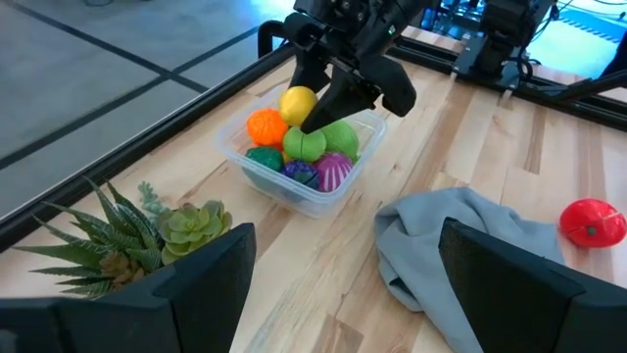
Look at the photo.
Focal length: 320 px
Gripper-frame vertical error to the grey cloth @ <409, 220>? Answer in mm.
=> In the gripper's own frame, the vertical correction needed to align with the grey cloth @ <409, 220> is 99 millimetres down.
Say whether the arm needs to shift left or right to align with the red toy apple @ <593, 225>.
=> That's right.
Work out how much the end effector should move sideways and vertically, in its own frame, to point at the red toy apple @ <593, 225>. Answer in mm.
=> Aligning the claw with the red toy apple @ <593, 225> in the gripper frame takes 307 millimetres to the right and 117 millimetres down.
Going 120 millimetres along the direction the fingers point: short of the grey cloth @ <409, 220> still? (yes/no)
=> yes
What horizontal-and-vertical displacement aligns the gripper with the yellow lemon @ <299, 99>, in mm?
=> Roughly 29 millimetres to the left and 21 millimetres up.
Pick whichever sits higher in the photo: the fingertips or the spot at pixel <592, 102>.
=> In the photo, the spot at pixel <592, 102> appears higher than the fingertips.
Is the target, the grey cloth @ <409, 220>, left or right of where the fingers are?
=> For the grey cloth @ <409, 220>, it's right.
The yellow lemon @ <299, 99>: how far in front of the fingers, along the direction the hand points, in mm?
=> Close to 245 millimetres.
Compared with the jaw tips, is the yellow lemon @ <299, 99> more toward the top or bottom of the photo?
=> The yellow lemon @ <299, 99> is nearer the top of the photo than the jaw tips.
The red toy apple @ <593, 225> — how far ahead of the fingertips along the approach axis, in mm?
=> 226 millimetres ahead.
